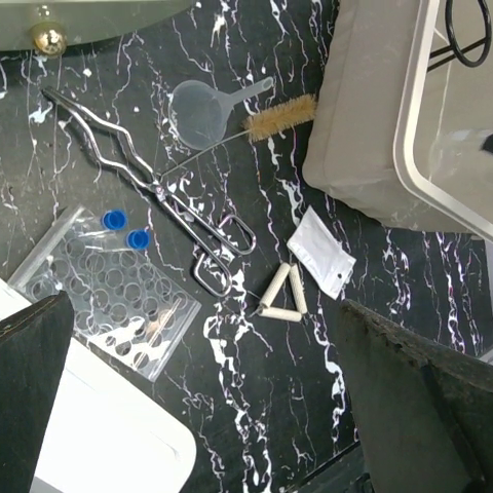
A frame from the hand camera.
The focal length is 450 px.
Say whether the arm needs to shift left or right to align with the white bin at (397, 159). Answer: Right
Compute the distance along the gripper's forward axis from the finger tips to the white bin. No need to be exact. Write numbers in words. Answer: Two hundred one millimetres
Tell me the sideways offset of the brush at (292, 113) relative to the end effector. No need to be exact. Write numbers in words. Answer: Eighty-eight millimetres right
How much reach is still needed along the approach axis to get level with the brush at (292, 113)? No need to be exact. Write numbers in words. Answer: Three hundred eight millimetres
